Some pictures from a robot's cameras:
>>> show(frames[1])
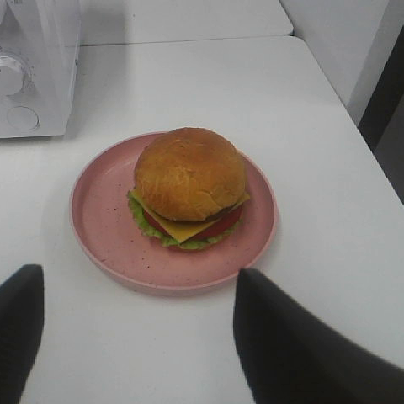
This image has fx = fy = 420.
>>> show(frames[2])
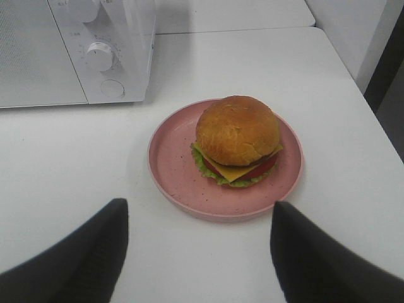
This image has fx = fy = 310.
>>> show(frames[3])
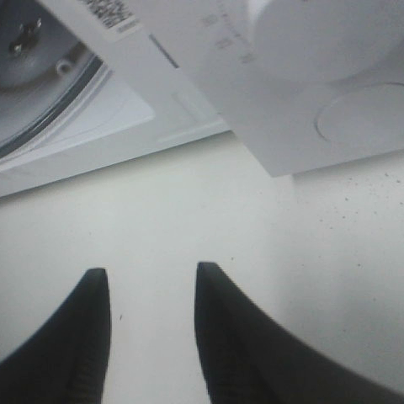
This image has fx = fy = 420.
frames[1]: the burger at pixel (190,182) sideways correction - right 40 millimeters
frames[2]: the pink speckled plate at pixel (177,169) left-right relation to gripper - left
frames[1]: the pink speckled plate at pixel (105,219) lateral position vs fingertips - left 37 millimeters
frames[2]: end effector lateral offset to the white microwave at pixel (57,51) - left 194 millimeters
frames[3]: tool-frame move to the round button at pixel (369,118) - right 69 millimeters; up 50 millimeters; forward 40 millimeters
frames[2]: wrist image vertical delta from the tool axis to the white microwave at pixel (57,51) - up 36 millimeters
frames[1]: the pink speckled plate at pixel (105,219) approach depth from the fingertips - 300 millimeters
